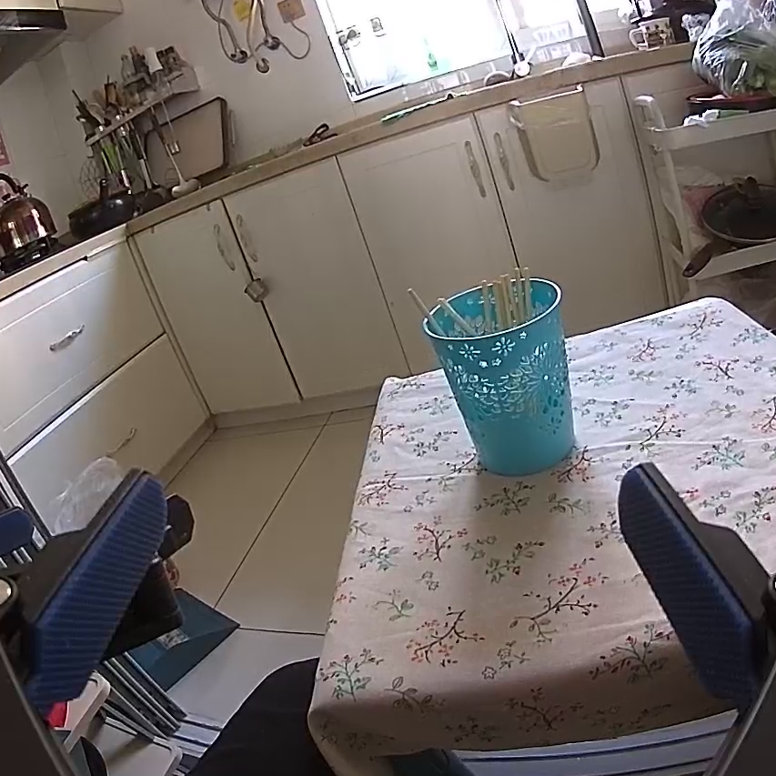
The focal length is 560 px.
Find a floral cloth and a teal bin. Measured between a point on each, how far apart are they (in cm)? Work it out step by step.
Floral cloth: pixel (496, 614), depth ≈ 36.5 cm
Teal bin: pixel (511, 376), depth ≈ 47.1 cm
Offset in the image plane ≈ 17.0 cm
Depth offset = 47.1 - 36.5 = 10.6 cm
Distance = √(offset in the image plane² + depth offset²) = √(17.0² + 10.6²) = 20.0 cm
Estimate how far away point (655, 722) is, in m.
0.277
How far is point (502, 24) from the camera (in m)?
1.677
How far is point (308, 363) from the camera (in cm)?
165.6
